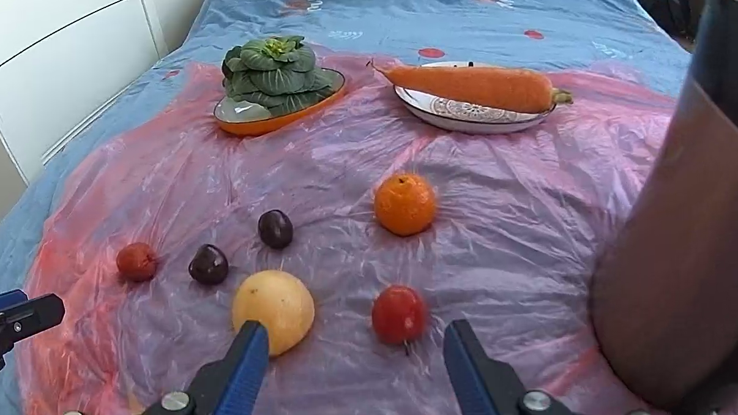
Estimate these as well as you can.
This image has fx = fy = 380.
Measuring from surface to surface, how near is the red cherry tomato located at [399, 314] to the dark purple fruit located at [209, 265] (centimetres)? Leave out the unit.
11
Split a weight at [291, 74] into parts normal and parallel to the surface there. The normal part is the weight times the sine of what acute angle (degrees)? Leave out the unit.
34
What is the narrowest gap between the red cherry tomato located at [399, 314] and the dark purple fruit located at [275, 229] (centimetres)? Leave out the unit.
9
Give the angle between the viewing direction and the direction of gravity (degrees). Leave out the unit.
49
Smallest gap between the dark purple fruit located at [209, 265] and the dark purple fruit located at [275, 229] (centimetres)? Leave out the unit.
3
